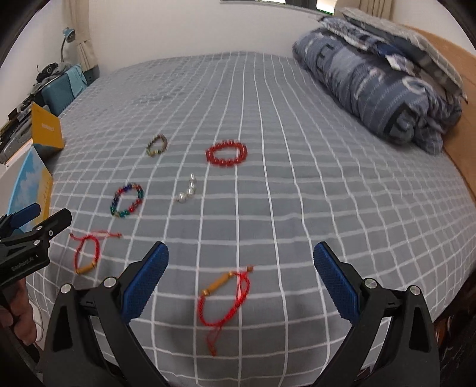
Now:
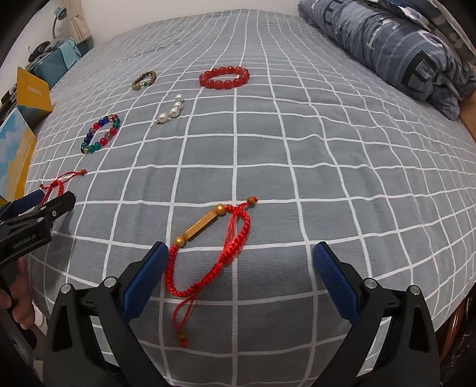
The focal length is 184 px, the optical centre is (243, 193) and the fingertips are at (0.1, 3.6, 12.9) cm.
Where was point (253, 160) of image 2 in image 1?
[250, 238]
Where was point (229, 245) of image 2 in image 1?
[237, 296]
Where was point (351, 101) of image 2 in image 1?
[330, 174]
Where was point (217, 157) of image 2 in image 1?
[225, 235]
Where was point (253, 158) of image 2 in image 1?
[250, 235]
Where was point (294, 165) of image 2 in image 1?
[278, 240]
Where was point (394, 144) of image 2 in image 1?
[362, 210]
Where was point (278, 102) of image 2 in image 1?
[269, 184]
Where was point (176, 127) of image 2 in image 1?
[193, 207]
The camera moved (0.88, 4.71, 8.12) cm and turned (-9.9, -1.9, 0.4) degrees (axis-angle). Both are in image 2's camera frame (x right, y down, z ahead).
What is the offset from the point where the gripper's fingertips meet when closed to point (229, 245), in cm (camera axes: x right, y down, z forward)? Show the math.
Match in image 1: (237, 296)
Lens distortion: too large to triangulate
Depth by eye ~ 11.5 cm
Right of the camera = (x - centre x) * depth / focal length = (229 - 243) * 11.5 / 184 = -0.9 cm
Down from the camera = (y - centre y) * depth / focal length = (245 - 193) * 11.5 / 184 = 3.2 cm
Offset = (right, down, depth) - fingertips = (-0.9, 3.2, 11.5) - (0.1, 3.6, 12.9) = (-1.0, -0.4, -1.4) cm
Between the fingers? yes
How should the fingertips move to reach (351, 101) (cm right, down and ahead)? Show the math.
Match in image 1: (330, 174)
Lens distortion: too large to triangulate
Depth by eye ~ 21.5 cm
Right of the camera ~ 16.2 cm
Down from the camera ~ -13.8 cm
Offset = (right, down, depth) - fingertips = (16.2, -13.8, 21.5) - (0.1, 3.6, 12.9) = (16.1, -17.4, 8.6) cm
Between the fingers? no
